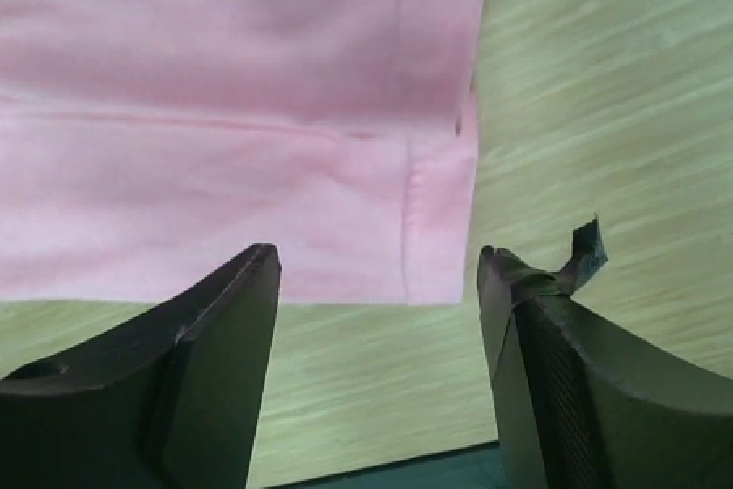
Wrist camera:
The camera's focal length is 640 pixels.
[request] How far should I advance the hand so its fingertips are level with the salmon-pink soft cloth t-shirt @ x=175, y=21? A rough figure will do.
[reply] Around 0.08 meters to go.
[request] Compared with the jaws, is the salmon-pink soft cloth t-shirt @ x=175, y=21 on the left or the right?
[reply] The answer is left.
